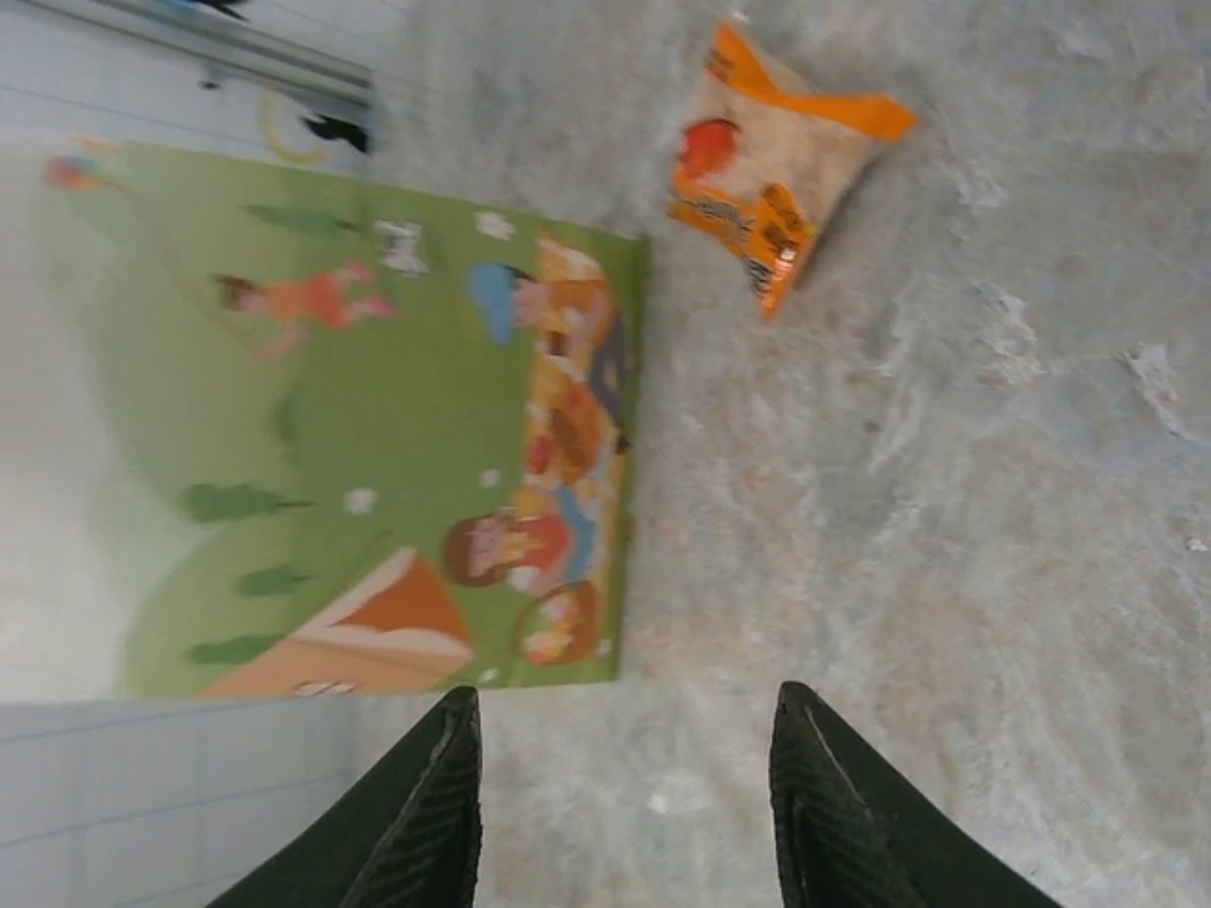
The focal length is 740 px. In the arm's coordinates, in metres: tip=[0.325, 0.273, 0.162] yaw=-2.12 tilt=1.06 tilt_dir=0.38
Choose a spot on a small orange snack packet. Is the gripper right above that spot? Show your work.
Small orange snack packet: at (776, 150)
Going straight down, the gripper lands at: (1127, 627)
Offset right in the picture ≈ -0.085 m
Offset up in the picture ≈ 0.151 m
Picture right, in the arm's axes = (cos(yaw), sin(yaw)) = (cos(-2.12), sin(-2.12)) = (-0.522, -0.853)
Picture up, in the arm's axes = (-sin(yaw), cos(yaw)) = (0.853, -0.522)
Move = offset right * picture right + offset up * picture up = -0.085 * (-0.522, -0.853) + 0.151 * (0.853, -0.522) = (0.173, -0.006) m
Goal = tip + move = (0.325, 0.273) + (0.173, -0.006) = (0.498, 0.267) m
Length of the move = sqrt(0.173^2 + (-0.006)^2) = 0.173 m
Lined up (within 0.02 m)? 0.173 >= 0.02, so no
